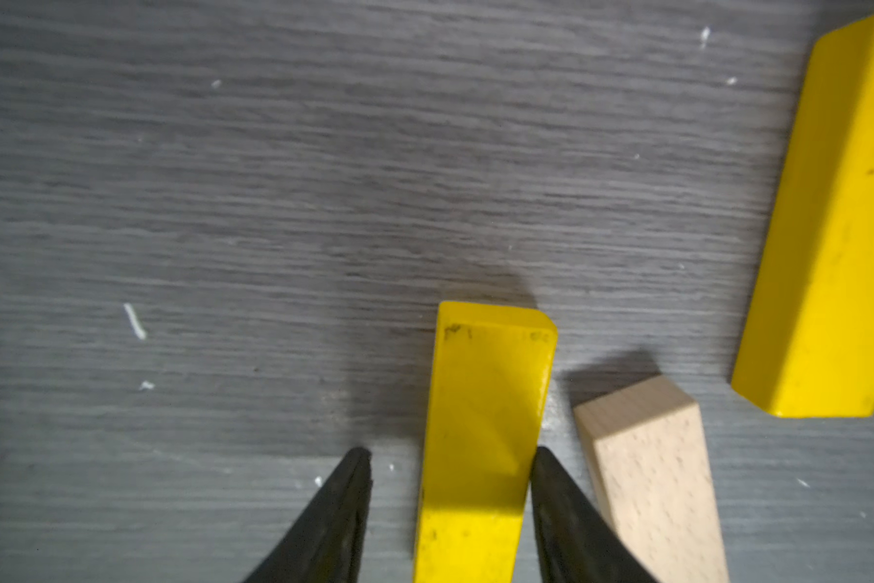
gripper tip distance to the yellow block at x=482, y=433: 0.026m
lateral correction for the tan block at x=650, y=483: right
